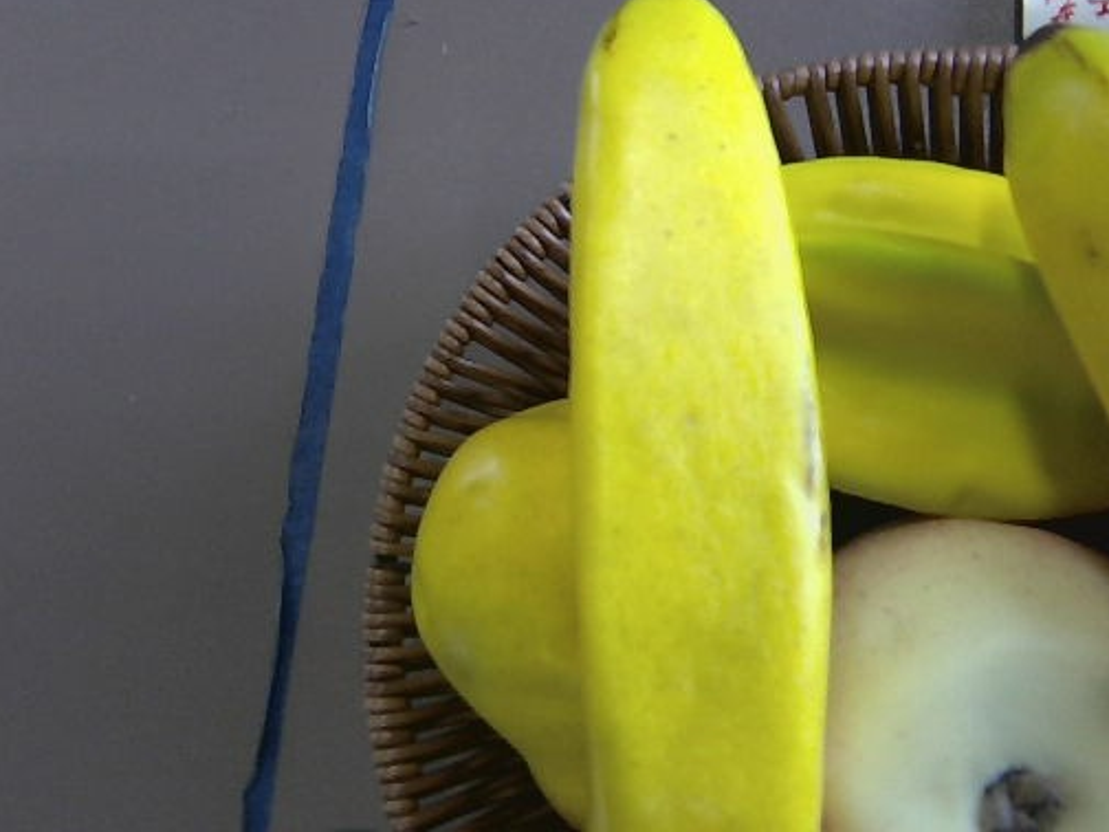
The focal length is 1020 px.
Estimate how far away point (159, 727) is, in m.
0.282
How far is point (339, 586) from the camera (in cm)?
27.6
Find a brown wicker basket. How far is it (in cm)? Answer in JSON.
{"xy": [920, 104], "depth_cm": 21.8}
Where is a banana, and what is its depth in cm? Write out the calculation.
Position in the image: (696, 423)
Opposite edges: (573, 413), (815, 405)
Apparent size = √((815 - 573)² + (413 - 405)²) = 242 px
True size ≈ 3.5 cm
Distance = focal length × true size / apparent size = 1020 × 3.5 / 242 = 14.8 cm
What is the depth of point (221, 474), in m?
0.294
